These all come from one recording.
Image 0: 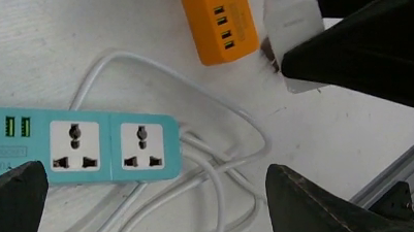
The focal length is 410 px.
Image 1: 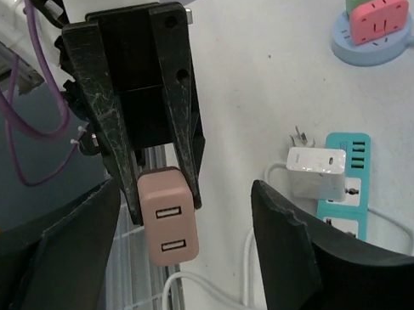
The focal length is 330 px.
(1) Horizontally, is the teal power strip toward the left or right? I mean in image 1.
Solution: right
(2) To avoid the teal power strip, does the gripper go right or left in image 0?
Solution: right
